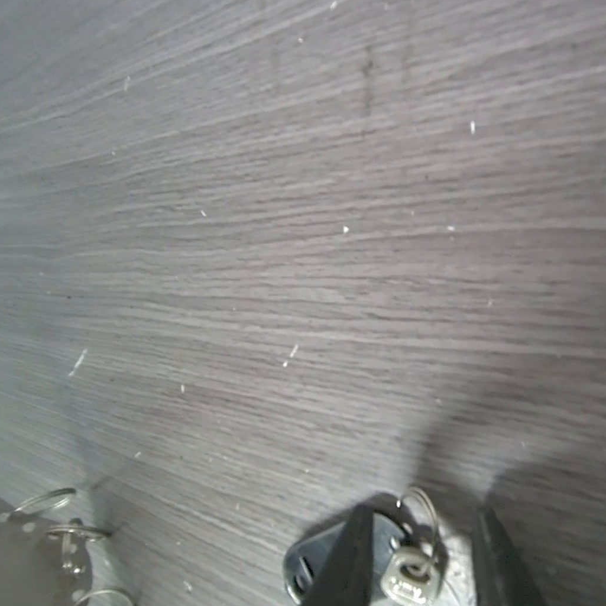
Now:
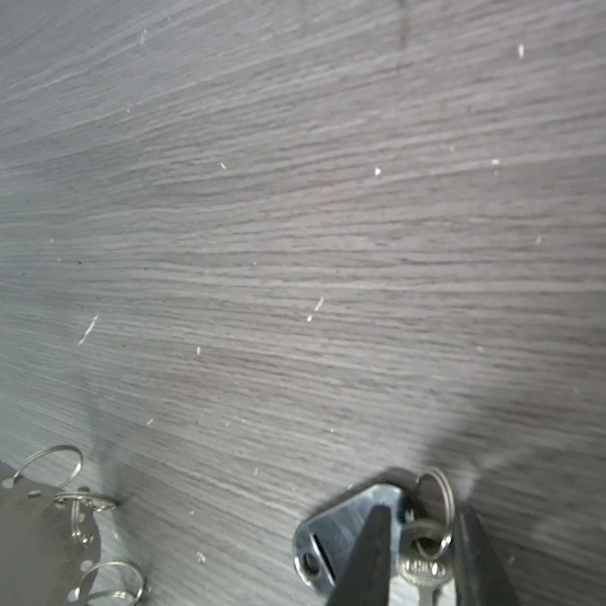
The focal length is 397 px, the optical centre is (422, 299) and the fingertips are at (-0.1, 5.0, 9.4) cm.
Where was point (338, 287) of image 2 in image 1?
[311, 335]
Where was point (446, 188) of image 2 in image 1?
[407, 249]
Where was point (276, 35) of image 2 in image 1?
[251, 92]
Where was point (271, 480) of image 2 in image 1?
[251, 515]
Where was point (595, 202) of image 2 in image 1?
[538, 272]
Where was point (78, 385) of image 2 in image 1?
[68, 416]
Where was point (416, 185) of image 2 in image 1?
[381, 245]
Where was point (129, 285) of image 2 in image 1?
[116, 322]
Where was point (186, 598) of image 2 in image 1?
out of view
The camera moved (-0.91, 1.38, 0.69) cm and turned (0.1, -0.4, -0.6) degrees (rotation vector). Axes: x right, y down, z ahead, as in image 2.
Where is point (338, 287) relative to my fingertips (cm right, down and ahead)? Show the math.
In image 1: (311, 335)
Lens distortion: small
With the camera's turn undone = (311, 335) rotated by (-0.1, 0.4, 0.6) degrees = (314, 334)
Parallax in y = 334 - 287 = 47 px
Pixels from centre = 334 - 299 = 35 px
Depth = (focal length × move down - pixels from centre × move ahead) / parallax = (397 × 1.38 - 35 × 0.69) / 47 = (547.86 - 24.15) / 47 = 523.71 / 47 = 11.1 cm
Right of the camera = (x - centre x) × depth / focal length = (338 - 422) × 11.1 / 397 = -2.3 cm
Down from the camera = (y - centre y) × depth / focal length = (287 - 299) × 11.1 / 397 = -0.3 cm
Offset = (right, down, depth) - fingertips = (-2.3, -0.3, 11.1) - (-0.1, 5.0, 9.4) = (-2.2, -5.3, 1.7) cm
Between the fingers? no
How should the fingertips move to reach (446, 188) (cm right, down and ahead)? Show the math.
In image 1: (407, 249)
Lens distortion: small
With the camera's turn undone = (407, 249) rotated by (-0.1, 0.4, 0.6) degrees = (410, 250)
Parallax in y = 250 - 188 = 62 px
Pixels from centre = 250 - 299 = -49 px
Depth = (focal length × move down - pixels from centre × move ahead) / parallax = (397 × 1.38 - (-49) × 0.69) / 62 = (547.86 - (-33.81)) / 62 = 581.67 / 62 = 9.4 cm
Right of the camera = (x - centre x) × depth / focal length = (446 - 422) × 9.4 / 397 = 0.6 cm
Down from the camera = (y - centre y) × depth / focal length = (188 - 299) × 9.4 / 397 = -2.6 cm
Offset = (right, down, depth) - fingertips = (0.6, -2.6, 9.4) - (-0.1, 5.0, 9.4) = (0.7, -7.6, 0.0) cm
Between the fingers? no
